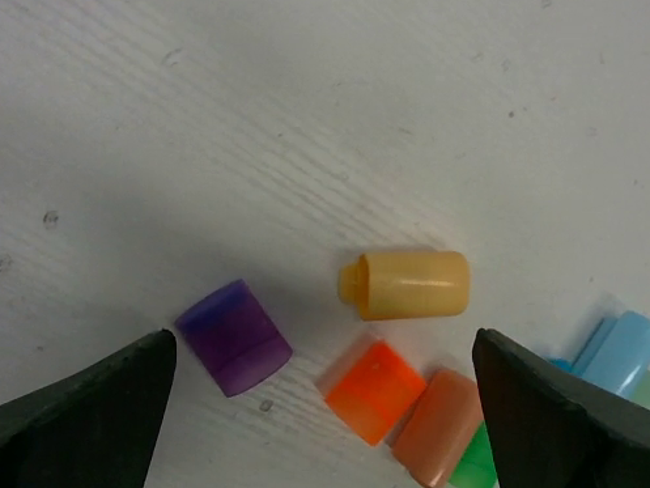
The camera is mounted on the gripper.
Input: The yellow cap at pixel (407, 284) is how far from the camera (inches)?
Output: 6.7 in.
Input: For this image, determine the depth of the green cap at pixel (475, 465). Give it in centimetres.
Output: 19.3 cm.
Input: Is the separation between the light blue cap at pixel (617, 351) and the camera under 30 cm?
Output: Yes.
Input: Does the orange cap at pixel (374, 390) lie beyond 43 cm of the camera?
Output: No.
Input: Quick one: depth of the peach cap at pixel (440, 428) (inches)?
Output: 7.1 in.
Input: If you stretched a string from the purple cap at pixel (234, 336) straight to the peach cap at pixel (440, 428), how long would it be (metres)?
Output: 0.081 m.
